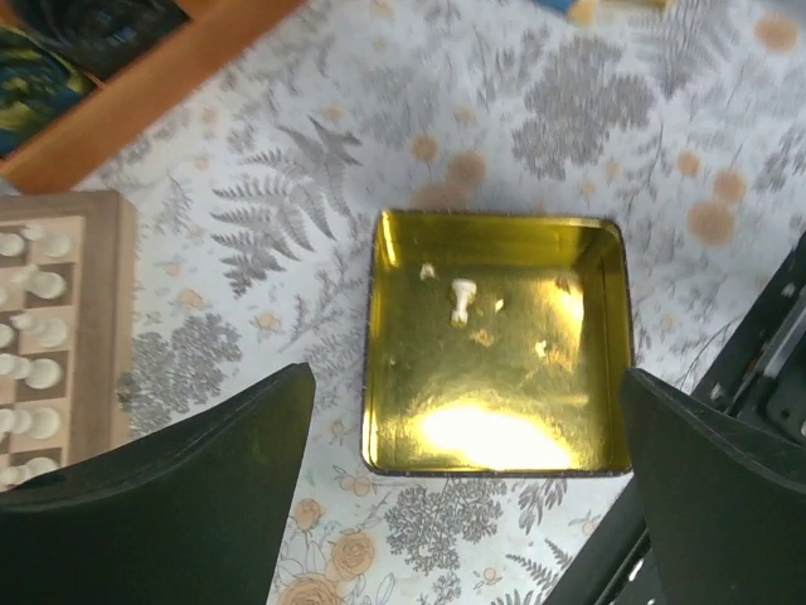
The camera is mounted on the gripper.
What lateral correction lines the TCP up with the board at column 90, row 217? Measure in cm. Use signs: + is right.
-26.6
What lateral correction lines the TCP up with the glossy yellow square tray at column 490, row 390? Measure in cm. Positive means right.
+1.2
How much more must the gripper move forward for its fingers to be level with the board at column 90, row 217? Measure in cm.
20.6
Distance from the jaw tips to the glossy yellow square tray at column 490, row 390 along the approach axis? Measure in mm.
121
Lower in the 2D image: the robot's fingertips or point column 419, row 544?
point column 419, row 544
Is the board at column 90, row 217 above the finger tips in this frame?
yes
